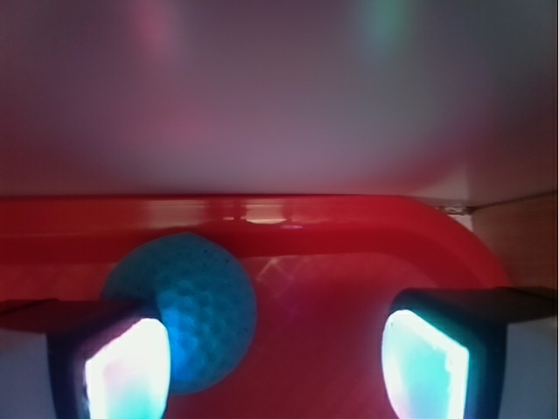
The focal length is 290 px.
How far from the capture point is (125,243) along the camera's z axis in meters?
0.106

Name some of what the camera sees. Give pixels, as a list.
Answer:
- blue ball [188, 310]

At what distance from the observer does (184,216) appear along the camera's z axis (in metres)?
0.108
